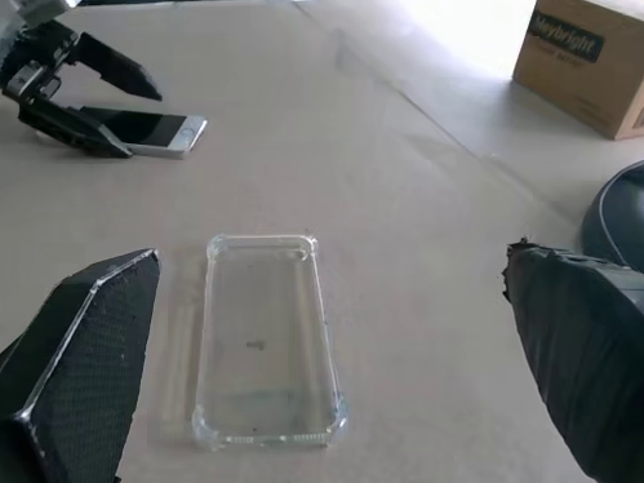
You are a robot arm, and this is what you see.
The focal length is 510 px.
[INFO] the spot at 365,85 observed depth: 487 mm.
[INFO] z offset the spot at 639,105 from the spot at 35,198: 97 mm.
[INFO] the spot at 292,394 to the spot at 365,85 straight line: 343 mm.
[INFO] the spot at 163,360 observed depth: 234 mm.
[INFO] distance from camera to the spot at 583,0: 427 mm.
